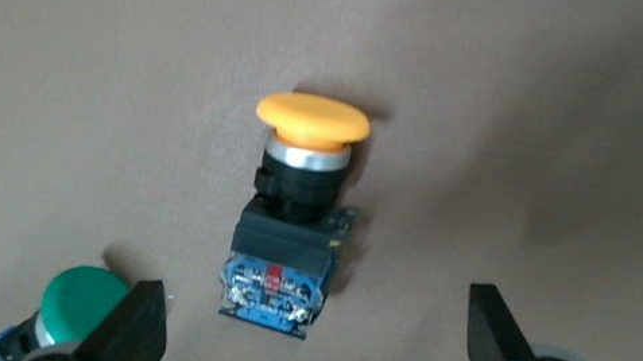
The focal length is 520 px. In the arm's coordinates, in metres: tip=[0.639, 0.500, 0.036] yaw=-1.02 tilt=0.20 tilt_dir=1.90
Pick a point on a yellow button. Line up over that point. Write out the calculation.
Yellow button: pixel (312, 121)
Going straight down, the gripper lands at: (329, 282)
Offset right in the image ≈ -0.003 m
Offset up in the image ≈ 0.055 m
Image right, in the arm's axes = (cos(yaw), sin(yaw)) = (cos(-1.02), sin(-1.02)) = (0.523, -0.852)
Image up, in the arm's axes = (-sin(yaw), cos(yaw)) = (0.852, 0.523)
Move = offset right × image right + offset up × image up = -0.003 × (0.523, -0.852) + 0.055 × (0.852, 0.523) = (0.045, 0.031) m
New position = tip + move = (0.639, 0.500) + (0.045, 0.031) = (0.684, 0.531) m
Distance to move = √(0.045² + 0.031²) = 0.055 m
Already lined up (within 0.02 m)? 0.055 ≥ 0.02, so no
